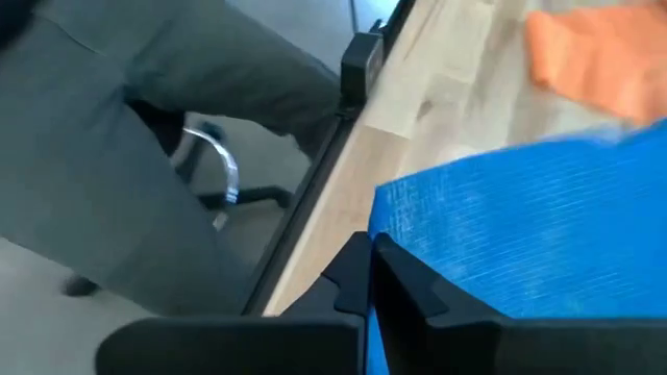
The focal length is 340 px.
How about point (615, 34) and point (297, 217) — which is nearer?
point (297, 217)

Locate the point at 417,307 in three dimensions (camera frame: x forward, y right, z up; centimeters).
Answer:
(6.2, 1.4, -2.2)

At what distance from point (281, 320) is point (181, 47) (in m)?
0.500

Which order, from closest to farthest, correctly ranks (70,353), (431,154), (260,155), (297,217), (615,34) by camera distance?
(297,217) → (431,154) → (615,34) → (70,353) → (260,155)

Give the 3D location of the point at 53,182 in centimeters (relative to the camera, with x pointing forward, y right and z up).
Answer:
(37.5, -32.2, 0.7)

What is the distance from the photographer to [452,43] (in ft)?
1.261

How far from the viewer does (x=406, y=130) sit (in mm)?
323

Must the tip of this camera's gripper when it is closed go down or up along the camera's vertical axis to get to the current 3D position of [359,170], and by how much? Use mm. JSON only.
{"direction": "up", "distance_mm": 35}

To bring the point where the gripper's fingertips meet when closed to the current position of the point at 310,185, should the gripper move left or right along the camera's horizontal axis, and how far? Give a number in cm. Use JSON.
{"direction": "left", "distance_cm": 3.6}

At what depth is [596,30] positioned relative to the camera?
38.4cm

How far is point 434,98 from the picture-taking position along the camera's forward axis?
34.3cm

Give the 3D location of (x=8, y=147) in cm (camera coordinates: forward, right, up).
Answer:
(35.4, -35.1, 4.4)

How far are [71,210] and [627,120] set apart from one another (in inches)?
23.51

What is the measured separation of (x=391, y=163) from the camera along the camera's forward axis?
1.003 feet

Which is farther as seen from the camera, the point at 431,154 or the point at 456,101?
the point at 456,101

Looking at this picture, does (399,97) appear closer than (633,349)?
No

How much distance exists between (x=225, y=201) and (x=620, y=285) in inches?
38.11

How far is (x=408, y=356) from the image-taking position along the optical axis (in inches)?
2.64

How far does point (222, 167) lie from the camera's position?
113.2 cm

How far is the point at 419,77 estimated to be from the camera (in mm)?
358

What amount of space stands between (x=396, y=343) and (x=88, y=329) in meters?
1.081

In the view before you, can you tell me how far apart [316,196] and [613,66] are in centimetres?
34.5

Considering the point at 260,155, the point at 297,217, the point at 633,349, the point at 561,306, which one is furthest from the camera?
the point at 260,155

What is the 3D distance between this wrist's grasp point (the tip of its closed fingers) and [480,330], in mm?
70

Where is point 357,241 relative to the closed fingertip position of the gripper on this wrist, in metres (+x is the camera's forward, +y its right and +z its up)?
(-0.012, -0.005, 0.004)

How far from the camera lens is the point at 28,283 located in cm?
90.7

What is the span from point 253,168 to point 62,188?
2.486 ft
